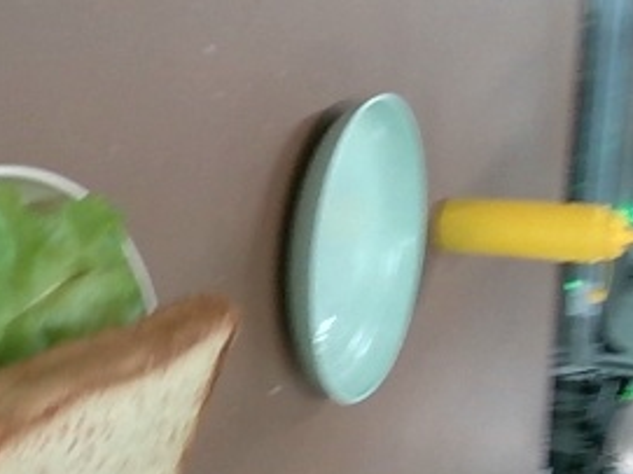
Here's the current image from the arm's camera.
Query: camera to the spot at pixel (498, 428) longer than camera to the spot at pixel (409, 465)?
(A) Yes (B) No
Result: A
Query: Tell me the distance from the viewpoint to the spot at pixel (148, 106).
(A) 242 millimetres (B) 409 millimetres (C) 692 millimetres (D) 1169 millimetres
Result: B
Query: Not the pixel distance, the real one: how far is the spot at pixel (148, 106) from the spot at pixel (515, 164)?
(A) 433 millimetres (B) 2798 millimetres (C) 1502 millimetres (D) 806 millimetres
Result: D
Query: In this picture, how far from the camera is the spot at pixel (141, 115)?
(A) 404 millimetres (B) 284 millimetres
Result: A
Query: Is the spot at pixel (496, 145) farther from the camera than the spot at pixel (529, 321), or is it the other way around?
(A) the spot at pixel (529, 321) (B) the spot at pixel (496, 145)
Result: A
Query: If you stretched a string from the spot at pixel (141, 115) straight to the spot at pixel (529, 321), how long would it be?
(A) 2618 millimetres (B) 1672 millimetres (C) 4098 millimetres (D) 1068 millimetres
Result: D
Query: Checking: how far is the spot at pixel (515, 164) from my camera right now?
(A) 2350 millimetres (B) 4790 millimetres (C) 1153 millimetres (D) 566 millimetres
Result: C
